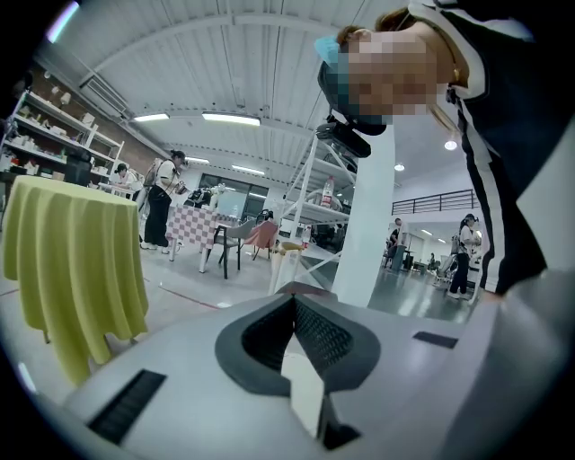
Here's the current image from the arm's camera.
Does point [226, 224] sit beyond the 260 cm mark from the camera? Yes or no?
No
Need depth of point [377, 152] from the camera. Tell me briefly.
Around 92.7 cm.
Find the distance between point [305, 287] and the camera. Tell me briefly.
Roughly 85.5 cm.
